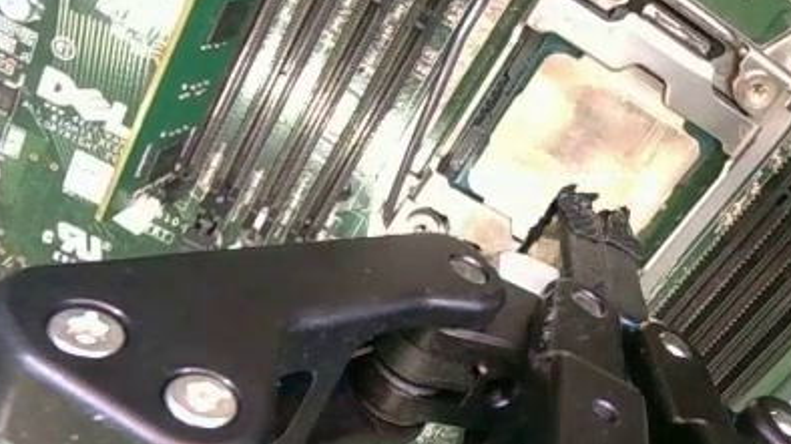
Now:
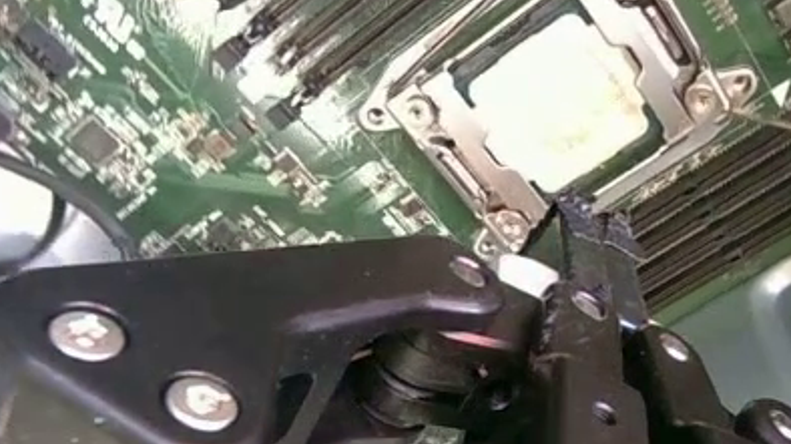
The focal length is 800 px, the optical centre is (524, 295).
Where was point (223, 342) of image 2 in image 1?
on the gripper
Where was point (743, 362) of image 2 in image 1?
out of view
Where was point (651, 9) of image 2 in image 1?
[650, 7]
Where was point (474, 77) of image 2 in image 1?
[471, 166]
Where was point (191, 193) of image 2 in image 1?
hidden
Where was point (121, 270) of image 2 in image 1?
on the gripper
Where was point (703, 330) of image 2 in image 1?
out of view
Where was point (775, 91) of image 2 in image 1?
out of view
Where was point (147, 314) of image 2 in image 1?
on the gripper
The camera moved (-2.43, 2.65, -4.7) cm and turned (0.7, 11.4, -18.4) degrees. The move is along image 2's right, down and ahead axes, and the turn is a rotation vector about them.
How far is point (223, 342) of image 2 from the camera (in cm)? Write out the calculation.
Match in image 1: it moves with the camera, so can't triangulate
Estimated depth ≈ 7.7 cm
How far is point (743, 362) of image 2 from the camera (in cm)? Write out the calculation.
Match in image 1: out of view, so can't triangulate
Estimated depth ≈ 25.0 cm
